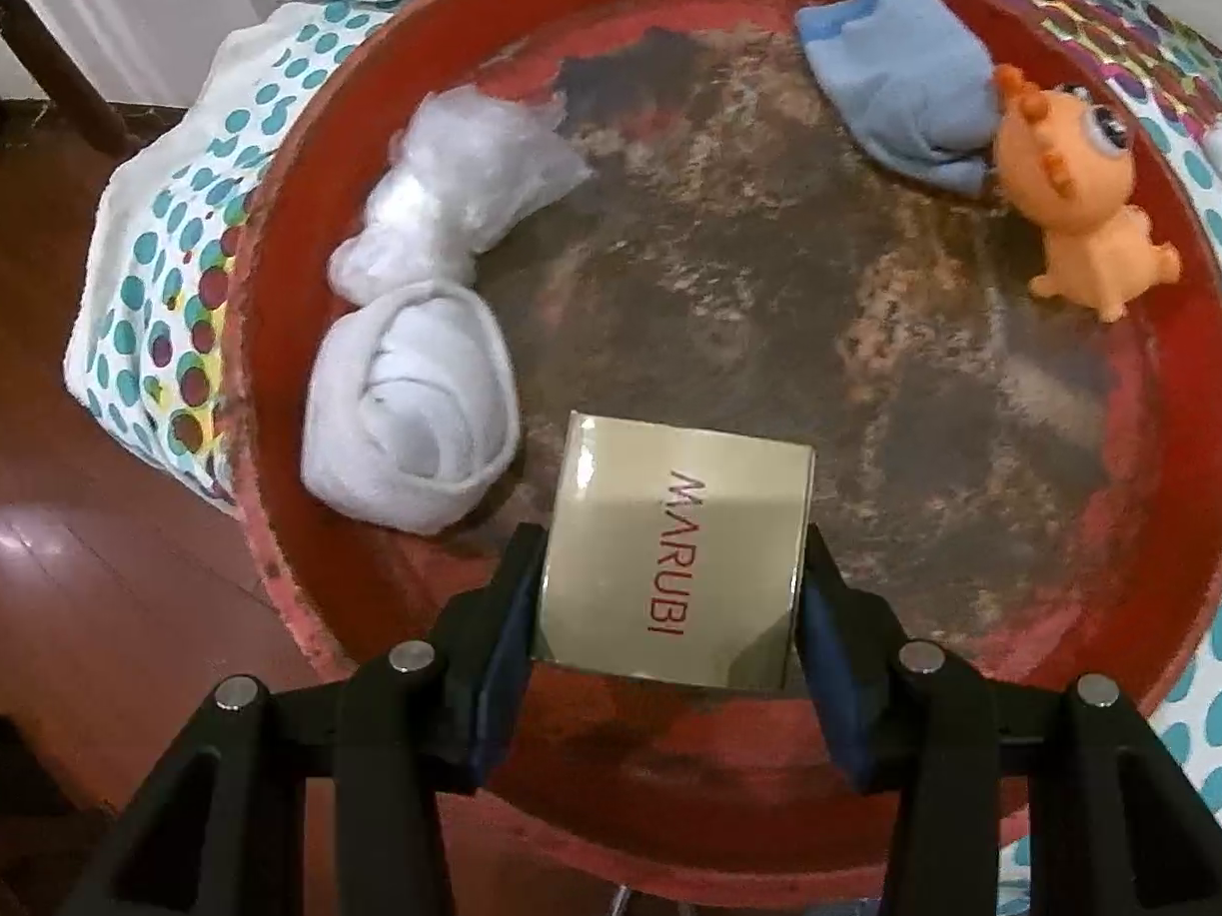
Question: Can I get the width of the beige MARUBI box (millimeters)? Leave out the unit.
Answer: 42

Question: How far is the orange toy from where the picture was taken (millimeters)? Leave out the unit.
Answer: 141

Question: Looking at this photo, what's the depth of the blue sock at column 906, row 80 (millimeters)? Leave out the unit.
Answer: 175

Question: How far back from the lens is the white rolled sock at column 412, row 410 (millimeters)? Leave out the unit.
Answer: 118

